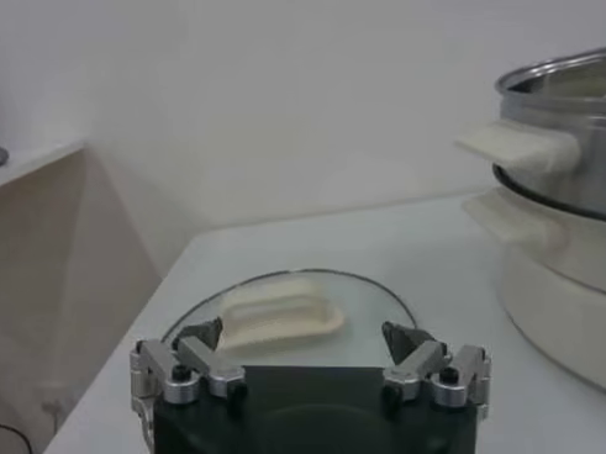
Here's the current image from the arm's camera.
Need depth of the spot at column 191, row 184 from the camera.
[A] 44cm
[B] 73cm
[B]
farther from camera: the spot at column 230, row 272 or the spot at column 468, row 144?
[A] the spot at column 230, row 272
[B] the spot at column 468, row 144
[A]
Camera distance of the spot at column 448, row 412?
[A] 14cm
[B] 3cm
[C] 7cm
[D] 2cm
[A]
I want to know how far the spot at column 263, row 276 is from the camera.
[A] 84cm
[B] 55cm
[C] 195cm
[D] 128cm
[B]
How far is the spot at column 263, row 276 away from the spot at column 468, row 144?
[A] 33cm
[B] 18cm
[A]
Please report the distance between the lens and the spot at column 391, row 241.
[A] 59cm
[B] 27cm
[A]
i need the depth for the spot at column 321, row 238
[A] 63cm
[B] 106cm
[A]
